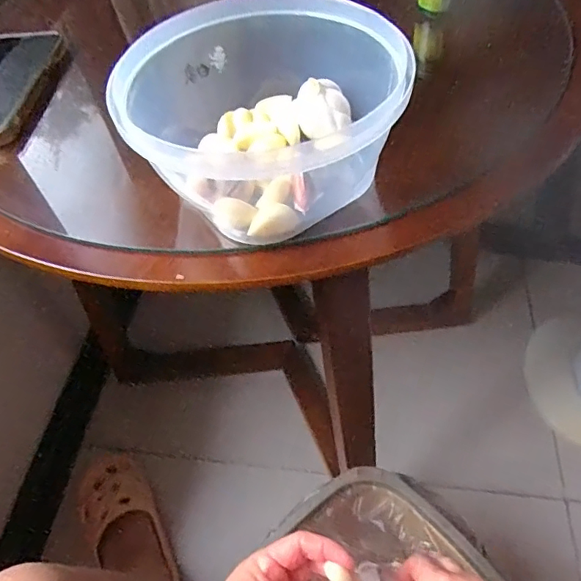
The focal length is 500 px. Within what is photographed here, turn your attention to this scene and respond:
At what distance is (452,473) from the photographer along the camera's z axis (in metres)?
0.80

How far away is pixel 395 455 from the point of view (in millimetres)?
819

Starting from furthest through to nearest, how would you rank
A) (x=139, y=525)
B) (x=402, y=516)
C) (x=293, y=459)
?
(x=293, y=459)
(x=139, y=525)
(x=402, y=516)

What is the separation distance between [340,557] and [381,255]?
0.20 meters

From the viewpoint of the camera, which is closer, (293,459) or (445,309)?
(293,459)

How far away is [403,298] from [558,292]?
0.32 meters

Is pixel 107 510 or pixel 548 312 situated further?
pixel 548 312

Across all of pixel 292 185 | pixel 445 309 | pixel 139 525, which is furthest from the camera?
pixel 445 309

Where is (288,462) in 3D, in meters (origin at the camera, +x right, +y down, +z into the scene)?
(-0.003, 0.284, 0.829)

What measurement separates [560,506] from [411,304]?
14.95 inches

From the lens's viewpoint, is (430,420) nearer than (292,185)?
No

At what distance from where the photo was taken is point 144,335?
930 mm

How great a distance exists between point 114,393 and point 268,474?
0.32m

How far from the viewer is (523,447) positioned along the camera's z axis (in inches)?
31.92

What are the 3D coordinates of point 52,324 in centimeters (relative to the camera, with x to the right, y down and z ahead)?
(-39.4, 5.6, 82.8)

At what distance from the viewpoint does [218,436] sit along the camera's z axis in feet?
2.88

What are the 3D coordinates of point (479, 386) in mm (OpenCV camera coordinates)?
(332, 169, 876)

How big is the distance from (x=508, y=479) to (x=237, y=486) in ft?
1.43

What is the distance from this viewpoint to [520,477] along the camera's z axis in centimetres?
78.2

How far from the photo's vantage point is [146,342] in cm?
92.9

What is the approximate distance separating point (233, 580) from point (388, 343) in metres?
0.63

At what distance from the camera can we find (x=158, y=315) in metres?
0.93

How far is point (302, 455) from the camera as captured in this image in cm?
82.4
